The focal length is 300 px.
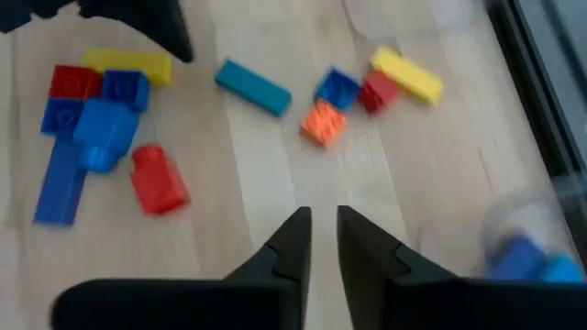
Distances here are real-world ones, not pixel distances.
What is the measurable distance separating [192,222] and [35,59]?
22.2cm

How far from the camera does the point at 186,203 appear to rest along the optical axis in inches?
10.20

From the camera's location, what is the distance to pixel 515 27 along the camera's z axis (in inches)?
12.07

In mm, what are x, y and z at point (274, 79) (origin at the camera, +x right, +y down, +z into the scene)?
(-21, -87, 296)

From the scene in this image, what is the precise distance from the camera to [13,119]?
27.0cm

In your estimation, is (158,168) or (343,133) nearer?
(158,168)

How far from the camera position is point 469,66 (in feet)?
1.03

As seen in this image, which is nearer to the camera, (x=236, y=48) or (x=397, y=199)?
(x=397, y=199)

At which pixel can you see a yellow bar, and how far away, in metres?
(129,64), 0.275 metres

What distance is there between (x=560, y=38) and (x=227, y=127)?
36.0cm

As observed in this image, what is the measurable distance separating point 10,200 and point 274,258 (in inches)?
12.08

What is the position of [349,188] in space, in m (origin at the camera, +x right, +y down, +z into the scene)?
(0.051, 0.020, 0.278)

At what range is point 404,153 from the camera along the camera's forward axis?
0.29 meters

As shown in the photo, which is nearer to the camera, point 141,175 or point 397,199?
point 141,175

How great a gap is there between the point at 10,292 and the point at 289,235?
0.961 ft

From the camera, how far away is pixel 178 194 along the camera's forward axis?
0.788ft

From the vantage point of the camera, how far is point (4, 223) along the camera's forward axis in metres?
0.25

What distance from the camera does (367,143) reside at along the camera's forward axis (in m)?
0.29
